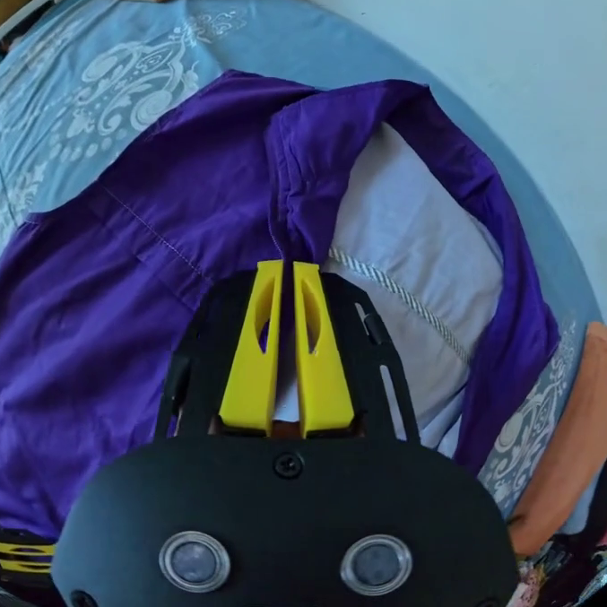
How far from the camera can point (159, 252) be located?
19.9 cm

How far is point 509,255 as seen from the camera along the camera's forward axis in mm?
223

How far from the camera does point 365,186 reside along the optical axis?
215 millimetres

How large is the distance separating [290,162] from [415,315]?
0.567ft

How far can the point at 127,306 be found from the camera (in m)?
0.189

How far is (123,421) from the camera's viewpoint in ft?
0.610

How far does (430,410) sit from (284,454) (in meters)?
0.237

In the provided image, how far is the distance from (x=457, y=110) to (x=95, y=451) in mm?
644

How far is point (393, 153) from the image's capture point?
21.8cm

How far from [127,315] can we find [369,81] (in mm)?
403

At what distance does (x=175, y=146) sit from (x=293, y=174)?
125mm

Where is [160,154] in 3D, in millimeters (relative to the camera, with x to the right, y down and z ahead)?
(-140, -142, 193)

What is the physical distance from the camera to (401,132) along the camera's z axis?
233 mm

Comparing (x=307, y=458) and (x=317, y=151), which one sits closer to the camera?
(x=307, y=458)

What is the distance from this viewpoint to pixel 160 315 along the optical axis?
0.638 feet

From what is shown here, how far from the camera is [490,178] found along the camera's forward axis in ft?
0.738

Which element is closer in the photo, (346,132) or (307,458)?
(307,458)

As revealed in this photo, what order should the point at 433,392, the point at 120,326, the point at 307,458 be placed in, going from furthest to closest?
1. the point at 433,392
2. the point at 120,326
3. the point at 307,458

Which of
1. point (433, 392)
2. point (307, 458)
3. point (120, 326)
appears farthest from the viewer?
point (433, 392)

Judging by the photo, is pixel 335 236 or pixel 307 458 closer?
pixel 307 458

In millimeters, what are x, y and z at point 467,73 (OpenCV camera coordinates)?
(274, -351, 241)

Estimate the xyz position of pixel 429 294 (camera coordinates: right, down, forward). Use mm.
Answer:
(113, -6, 212)

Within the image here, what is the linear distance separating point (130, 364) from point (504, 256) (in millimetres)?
390
